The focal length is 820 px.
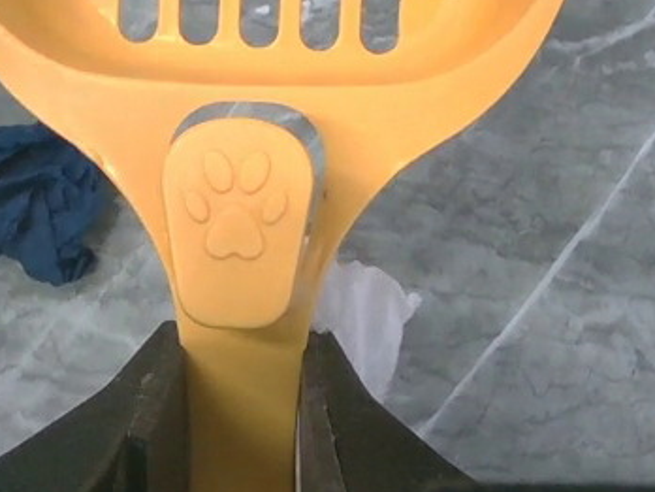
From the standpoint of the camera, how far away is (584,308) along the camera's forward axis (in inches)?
9.79

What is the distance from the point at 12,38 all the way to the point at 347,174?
5.5 centimetres

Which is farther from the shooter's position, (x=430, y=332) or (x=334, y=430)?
(x=430, y=332)

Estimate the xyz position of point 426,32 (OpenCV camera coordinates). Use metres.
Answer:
(0.017, -0.038, 0.147)

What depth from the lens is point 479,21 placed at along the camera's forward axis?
14.2 cm

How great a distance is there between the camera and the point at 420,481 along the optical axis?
81 mm

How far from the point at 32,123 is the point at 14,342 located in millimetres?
65

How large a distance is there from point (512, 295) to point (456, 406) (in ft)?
0.121

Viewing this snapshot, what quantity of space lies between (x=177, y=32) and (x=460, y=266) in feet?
0.431

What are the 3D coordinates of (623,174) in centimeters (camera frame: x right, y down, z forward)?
(8.9, -2.2, 25.2)

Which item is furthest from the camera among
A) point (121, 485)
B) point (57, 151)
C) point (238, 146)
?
point (57, 151)

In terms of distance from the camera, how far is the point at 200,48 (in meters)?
0.141

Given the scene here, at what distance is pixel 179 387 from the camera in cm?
12.3

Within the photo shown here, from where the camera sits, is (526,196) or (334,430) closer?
(334,430)

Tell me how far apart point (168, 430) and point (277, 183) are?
0.038 meters

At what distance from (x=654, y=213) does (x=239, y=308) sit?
173 millimetres

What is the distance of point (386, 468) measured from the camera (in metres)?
0.083

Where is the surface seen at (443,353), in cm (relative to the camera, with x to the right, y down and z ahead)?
(3.4, 3.2, 24.4)

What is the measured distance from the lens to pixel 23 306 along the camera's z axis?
0.775ft

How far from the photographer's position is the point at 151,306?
0.784 feet

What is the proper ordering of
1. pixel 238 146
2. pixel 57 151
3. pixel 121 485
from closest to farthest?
pixel 121 485 → pixel 238 146 → pixel 57 151

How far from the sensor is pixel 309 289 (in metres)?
0.126

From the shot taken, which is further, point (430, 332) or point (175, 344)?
point (430, 332)
